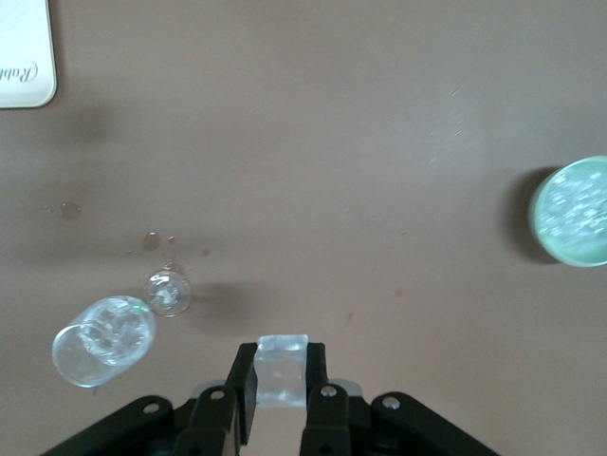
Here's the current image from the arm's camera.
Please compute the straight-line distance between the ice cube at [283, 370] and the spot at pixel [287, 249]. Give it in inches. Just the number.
15.1
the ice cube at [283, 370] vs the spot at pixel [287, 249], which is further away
spot at pixel [287, 249]
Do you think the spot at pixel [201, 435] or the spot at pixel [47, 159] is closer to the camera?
spot at pixel [201, 435]
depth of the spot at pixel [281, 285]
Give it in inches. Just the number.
20.9
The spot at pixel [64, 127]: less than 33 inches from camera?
yes
